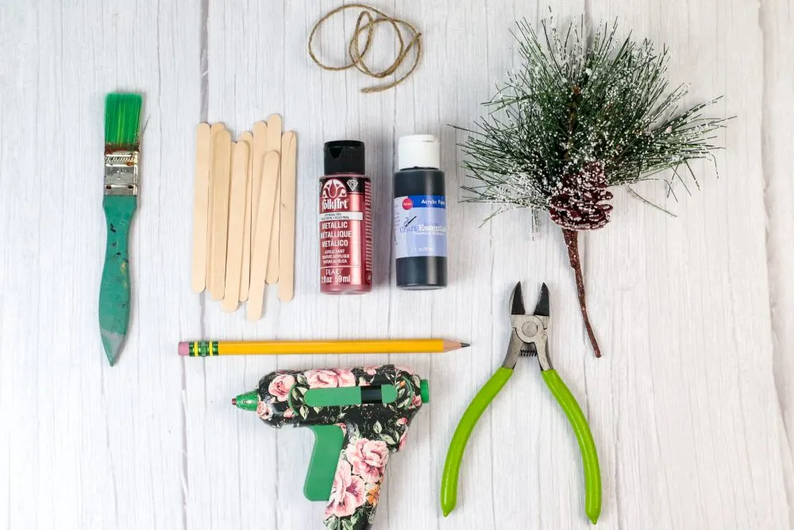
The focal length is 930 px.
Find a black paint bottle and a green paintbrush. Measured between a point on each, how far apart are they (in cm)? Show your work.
Black paint bottle: at (419, 214), depth ≈ 59.6 cm
Green paintbrush: at (118, 215), depth ≈ 62.0 cm
Gap across the image ≈ 20.0 cm
Depth gap = 62.0 − 59.6 = 2.4 cm
Total distance = √(gap across the image² + depth gap²) = √(20.0² + 2.4²) = 20.1 cm
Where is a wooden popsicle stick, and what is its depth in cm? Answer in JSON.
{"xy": [235, 224], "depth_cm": 62.3}
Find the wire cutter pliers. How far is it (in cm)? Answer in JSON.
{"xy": [539, 349], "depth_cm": 60.9}
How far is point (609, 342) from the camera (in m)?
0.630
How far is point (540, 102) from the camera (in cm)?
59.5
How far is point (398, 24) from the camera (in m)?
0.639
